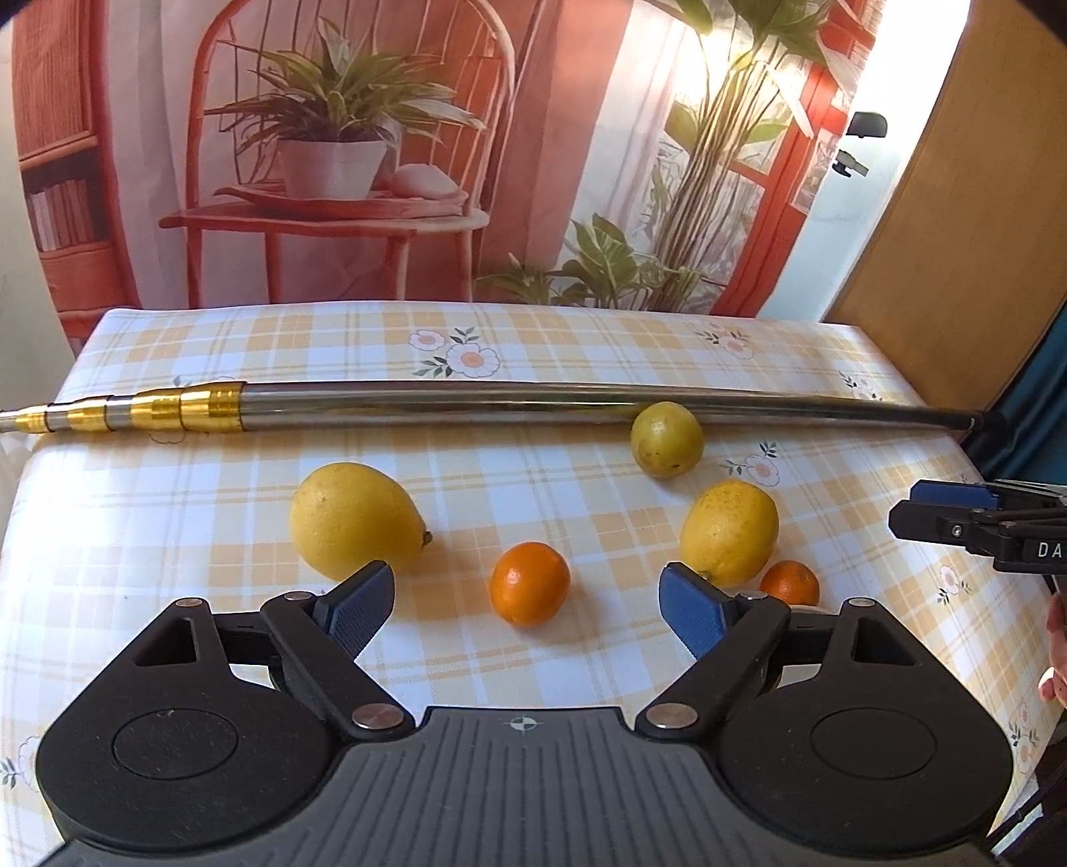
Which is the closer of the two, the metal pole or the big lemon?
the big lemon

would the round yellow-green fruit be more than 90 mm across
no

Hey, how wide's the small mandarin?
about 37 mm

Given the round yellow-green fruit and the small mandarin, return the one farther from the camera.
the round yellow-green fruit

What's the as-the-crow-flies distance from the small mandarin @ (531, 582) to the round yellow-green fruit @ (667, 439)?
about 128 mm

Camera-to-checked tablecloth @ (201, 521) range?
about 227 mm

